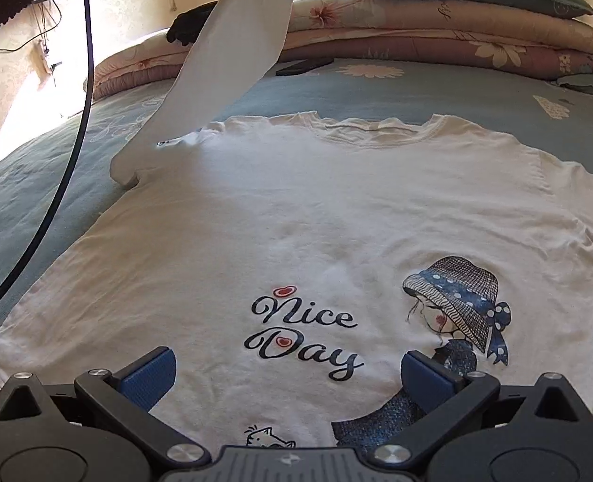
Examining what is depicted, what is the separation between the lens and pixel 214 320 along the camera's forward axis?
21.1cm

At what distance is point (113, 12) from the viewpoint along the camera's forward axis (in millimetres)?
1643

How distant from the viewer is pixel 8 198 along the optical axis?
0.50 meters

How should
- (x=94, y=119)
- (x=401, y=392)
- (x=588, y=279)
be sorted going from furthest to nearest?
(x=94, y=119), (x=588, y=279), (x=401, y=392)

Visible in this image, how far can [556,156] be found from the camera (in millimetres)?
331

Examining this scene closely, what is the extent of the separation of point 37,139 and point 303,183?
40.96 inches

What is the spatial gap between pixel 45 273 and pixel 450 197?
15.04 inches

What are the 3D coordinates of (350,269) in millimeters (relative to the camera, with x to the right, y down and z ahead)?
(36, 19, 230)

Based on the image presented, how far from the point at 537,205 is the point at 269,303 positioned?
0.791ft

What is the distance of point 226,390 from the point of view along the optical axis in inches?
6.68

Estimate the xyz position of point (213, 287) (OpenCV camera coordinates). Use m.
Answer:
(-0.056, 0.031, 0.233)

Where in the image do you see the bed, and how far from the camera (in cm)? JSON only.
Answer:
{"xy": [467, 93], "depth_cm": 53.9}

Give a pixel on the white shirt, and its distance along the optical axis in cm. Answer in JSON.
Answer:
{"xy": [302, 230], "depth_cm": 27.2}

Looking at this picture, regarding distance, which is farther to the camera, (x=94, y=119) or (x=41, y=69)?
(x=41, y=69)

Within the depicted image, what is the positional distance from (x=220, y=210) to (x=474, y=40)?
851mm

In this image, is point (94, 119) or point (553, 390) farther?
point (94, 119)

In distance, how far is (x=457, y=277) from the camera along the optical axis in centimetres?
21.2

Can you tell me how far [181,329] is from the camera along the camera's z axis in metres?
0.21

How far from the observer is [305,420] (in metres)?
0.15
